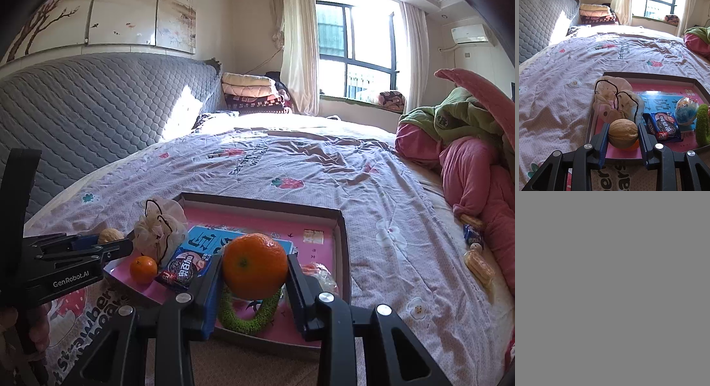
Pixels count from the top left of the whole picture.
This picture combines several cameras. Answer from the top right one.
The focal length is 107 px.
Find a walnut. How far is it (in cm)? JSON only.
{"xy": [623, 132], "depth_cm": 9.9}
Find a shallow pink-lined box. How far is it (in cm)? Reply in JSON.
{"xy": [651, 76], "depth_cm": 29.8}
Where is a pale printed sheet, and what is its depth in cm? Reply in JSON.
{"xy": [557, 92], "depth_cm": 23.2}
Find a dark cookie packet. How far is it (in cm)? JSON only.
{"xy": [663, 127], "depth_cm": 16.4}
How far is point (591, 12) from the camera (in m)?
1.23
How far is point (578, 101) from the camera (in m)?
0.23
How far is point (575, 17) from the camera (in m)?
1.04
